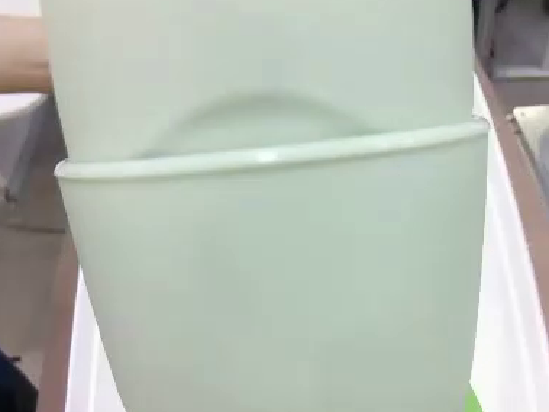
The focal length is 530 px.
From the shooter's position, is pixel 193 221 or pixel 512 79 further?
pixel 512 79

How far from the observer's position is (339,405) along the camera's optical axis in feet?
0.246

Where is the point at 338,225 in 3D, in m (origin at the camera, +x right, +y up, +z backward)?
(0.008, -0.002, -0.066)

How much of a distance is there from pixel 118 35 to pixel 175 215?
24mm

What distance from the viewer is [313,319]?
7.0 cm

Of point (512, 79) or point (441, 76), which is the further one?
point (512, 79)

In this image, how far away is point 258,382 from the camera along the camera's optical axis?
2.87 inches

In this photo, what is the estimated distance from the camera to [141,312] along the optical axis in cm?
7.4

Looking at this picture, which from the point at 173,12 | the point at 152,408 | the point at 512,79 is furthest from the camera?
the point at 512,79

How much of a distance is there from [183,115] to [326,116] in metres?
0.018

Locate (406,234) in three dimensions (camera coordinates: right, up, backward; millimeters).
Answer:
(18, -4, -69)

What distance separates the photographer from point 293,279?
0.221ft

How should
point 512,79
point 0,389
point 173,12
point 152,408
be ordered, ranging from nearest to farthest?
point 173,12 → point 152,408 → point 0,389 → point 512,79

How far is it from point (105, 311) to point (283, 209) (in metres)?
0.036

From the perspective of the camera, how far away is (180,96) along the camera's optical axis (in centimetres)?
6.3

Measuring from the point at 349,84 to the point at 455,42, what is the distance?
0.063ft

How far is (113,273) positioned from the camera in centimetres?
7.4

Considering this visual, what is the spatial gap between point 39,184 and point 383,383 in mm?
2132

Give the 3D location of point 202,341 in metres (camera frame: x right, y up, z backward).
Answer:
(-0.010, -0.019, -0.072)

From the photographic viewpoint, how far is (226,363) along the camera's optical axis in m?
0.072

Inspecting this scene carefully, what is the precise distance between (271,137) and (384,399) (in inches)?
1.74

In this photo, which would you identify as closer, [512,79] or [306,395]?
[306,395]

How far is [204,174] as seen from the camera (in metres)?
0.063
